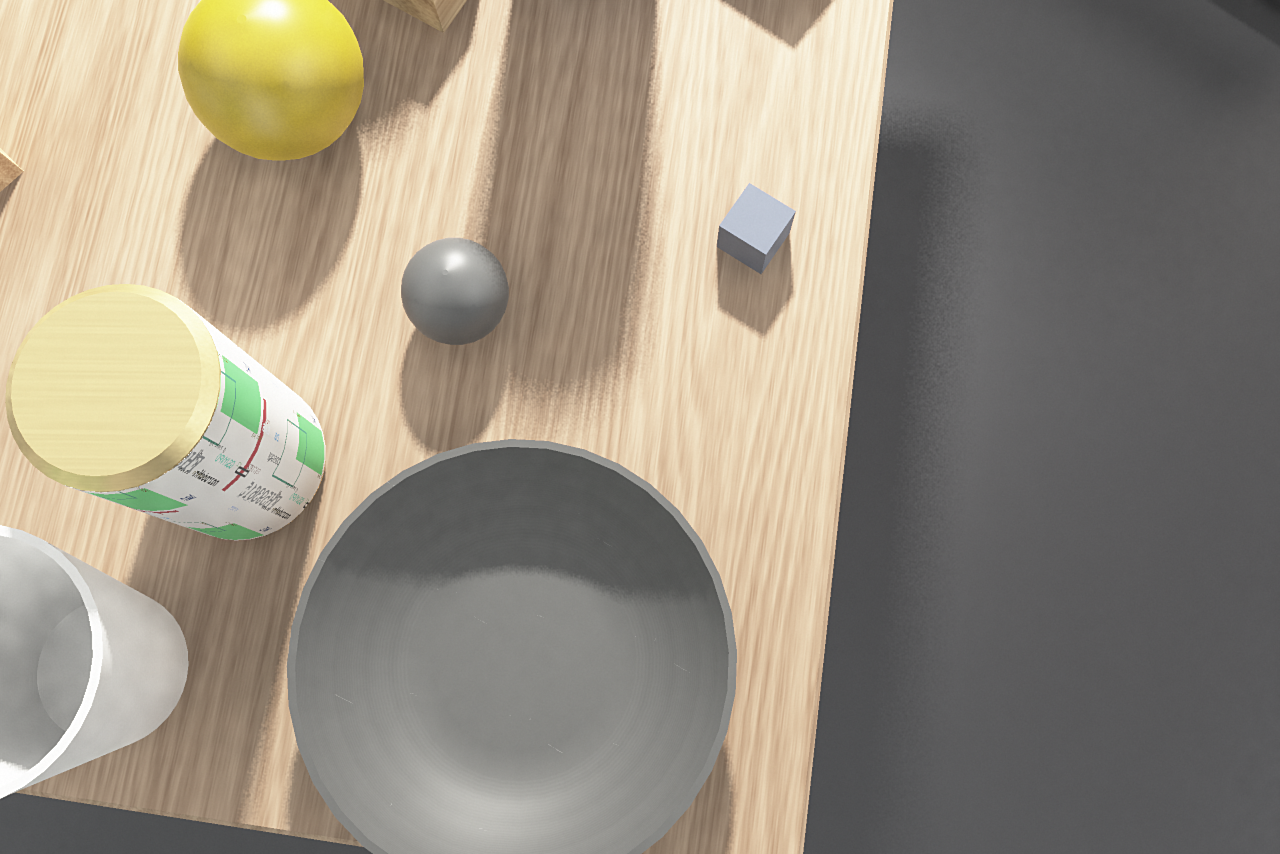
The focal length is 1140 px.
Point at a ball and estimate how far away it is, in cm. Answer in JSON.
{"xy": [271, 74], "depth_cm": 43.1}
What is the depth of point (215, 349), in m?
0.35
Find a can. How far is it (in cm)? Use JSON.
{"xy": [162, 415], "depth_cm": 34.3}
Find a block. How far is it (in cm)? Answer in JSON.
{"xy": [755, 228], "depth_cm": 45.9}
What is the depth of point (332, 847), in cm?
127.9
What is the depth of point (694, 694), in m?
0.42
